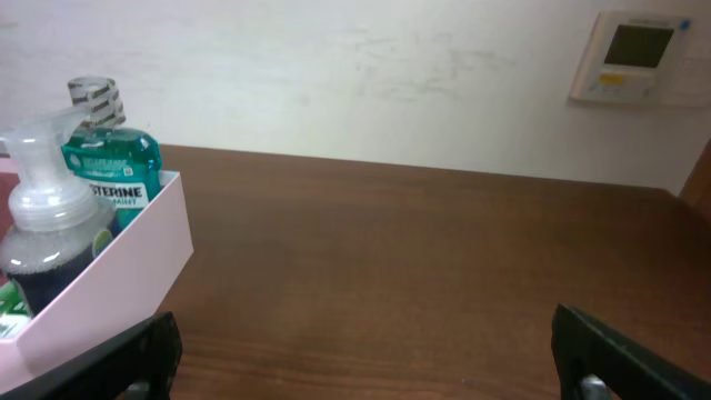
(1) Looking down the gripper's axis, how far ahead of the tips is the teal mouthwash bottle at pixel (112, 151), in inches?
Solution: 8.0 inches
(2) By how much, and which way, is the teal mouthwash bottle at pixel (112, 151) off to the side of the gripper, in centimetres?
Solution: 19.4 centimetres left
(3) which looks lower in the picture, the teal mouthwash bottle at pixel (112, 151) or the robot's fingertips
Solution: the robot's fingertips
